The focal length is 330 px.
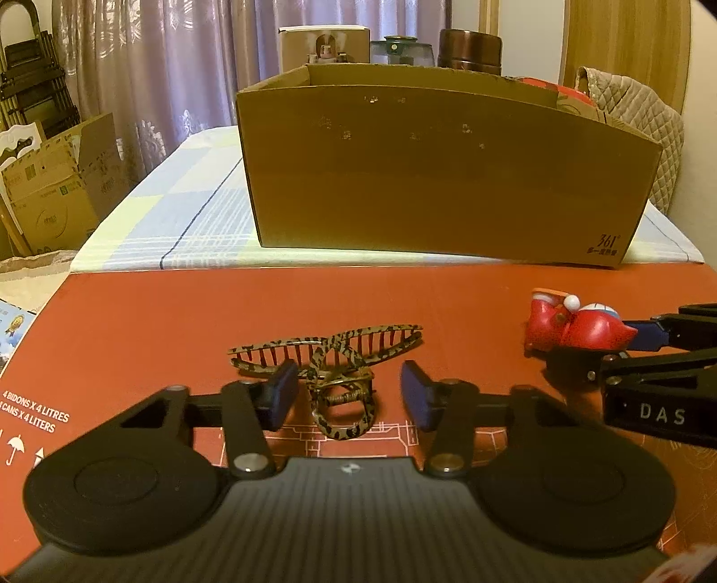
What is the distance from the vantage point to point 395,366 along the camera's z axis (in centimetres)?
18.2

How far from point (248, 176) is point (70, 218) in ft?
3.158

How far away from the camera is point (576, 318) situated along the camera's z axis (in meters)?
0.154

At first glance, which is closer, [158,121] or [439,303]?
[439,303]

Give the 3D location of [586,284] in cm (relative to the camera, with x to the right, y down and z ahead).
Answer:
(19.9, 0.0, 23.0)

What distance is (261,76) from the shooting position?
1.156m

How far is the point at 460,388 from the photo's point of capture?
9.8 centimetres

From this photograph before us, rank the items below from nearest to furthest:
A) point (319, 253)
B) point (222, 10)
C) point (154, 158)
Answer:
point (319, 253), point (222, 10), point (154, 158)

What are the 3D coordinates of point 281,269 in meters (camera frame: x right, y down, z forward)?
(-0.052, -0.012, 0.249)

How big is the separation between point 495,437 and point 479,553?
0.409 feet

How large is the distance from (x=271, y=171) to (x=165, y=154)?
4.959 feet

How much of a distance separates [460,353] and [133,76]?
1.671 m

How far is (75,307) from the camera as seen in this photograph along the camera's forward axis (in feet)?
0.705

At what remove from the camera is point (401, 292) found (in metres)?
0.227

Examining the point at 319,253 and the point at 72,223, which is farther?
the point at 72,223

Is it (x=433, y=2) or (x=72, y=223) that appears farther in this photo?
(x=433, y=2)

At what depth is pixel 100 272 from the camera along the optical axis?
0.819 feet

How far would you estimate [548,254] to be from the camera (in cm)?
24.3

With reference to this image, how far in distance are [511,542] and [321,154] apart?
0.218 metres

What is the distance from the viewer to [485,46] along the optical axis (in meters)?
0.396

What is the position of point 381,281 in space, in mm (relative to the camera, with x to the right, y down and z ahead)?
(22, -2, 236)

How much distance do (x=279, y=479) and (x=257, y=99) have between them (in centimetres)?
20.7

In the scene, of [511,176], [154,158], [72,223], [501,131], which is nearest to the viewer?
[501,131]
